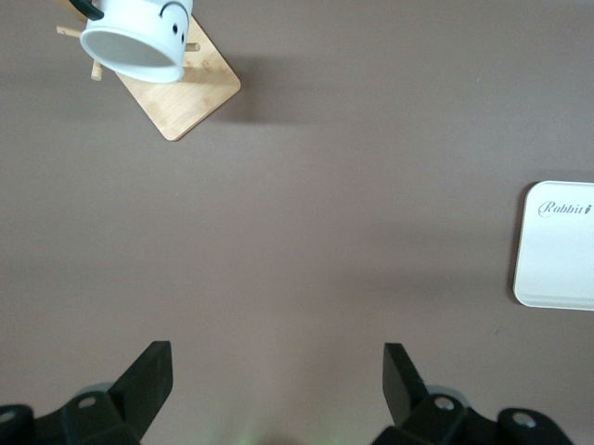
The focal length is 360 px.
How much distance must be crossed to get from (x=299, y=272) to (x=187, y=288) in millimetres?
207

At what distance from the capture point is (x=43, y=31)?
60.9cm

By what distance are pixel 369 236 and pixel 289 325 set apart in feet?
0.721

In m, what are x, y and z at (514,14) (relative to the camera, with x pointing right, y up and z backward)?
(0.348, 0.344, -0.578)

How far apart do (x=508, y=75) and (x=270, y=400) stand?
2.337 feet

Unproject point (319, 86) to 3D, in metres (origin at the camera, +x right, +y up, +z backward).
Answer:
(0.033, 0.236, -0.604)

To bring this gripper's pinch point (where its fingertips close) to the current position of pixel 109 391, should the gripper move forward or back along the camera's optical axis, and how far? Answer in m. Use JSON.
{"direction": "back", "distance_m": 0.045}

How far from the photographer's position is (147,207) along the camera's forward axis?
64.3 cm

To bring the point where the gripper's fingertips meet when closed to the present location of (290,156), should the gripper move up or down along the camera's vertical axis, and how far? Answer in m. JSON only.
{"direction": "up", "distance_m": 0.184}

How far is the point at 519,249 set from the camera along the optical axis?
24.58 inches

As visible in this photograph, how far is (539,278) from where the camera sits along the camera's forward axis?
2.056 ft

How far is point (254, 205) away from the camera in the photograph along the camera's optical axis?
0.635 meters

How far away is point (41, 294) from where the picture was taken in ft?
2.202

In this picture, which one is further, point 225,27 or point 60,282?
point 60,282

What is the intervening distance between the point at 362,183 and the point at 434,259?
187mm

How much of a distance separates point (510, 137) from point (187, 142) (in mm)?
552

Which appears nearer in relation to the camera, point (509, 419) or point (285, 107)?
point (509, 419)

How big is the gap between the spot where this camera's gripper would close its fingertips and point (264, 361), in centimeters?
54.5

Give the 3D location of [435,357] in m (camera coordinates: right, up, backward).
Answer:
(0.250, -0.241, -0.659)

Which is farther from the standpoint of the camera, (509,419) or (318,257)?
(318,257)

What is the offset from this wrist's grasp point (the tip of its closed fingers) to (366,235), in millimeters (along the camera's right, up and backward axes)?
(127, 47, -470)

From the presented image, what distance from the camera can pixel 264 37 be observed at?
0.597 meters

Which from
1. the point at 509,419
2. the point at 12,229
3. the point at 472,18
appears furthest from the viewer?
the point at 12,229

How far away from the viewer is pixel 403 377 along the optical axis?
120mm

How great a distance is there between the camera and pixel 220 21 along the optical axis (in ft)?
1.954

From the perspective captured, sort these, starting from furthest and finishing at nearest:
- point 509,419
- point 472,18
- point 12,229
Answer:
point 12,229, point 472,18, point 509,419

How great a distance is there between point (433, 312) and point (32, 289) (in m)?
0.748
